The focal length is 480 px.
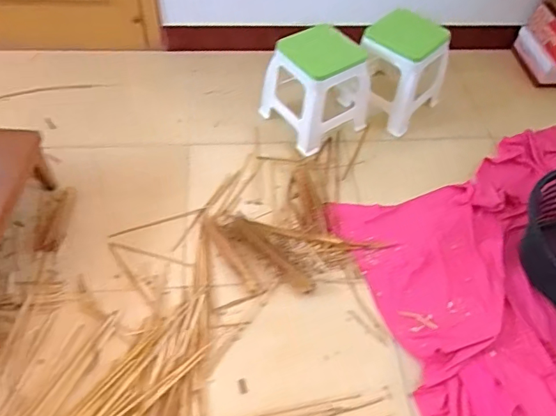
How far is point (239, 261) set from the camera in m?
1.471

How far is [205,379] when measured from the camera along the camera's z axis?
1.247m

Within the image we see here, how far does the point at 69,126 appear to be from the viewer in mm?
1903

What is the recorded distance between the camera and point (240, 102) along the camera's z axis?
6.281ft

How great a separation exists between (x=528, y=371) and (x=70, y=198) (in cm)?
145.6

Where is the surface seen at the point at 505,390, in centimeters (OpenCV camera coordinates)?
(59.1, 47.5, 124.1)

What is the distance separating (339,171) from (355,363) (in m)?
0.707

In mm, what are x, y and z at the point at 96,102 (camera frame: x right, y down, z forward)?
(-759, -442, 1992)

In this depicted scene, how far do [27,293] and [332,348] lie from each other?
892 mm

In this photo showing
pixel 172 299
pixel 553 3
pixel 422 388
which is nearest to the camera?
pixel 422 388

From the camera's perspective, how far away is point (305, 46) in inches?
65.29

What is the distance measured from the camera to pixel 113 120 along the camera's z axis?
1.914m

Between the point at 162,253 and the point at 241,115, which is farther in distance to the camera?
the point at 241,115

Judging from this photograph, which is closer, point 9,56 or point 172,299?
point 172,299

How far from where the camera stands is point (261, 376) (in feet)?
4.154

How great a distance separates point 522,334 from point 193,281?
0.956 m

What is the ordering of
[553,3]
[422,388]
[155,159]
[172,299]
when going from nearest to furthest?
[422,388] → [172,299] → [155,159] → [553,3]

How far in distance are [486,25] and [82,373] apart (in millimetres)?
2081

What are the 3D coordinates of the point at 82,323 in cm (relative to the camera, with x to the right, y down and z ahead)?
(-54.7, 32.3, 133.6)

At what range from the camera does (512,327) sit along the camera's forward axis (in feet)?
4.434

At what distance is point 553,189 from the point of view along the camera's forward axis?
1.541 metres

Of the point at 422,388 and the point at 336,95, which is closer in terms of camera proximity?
the point at 422,388

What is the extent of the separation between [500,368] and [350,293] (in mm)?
443
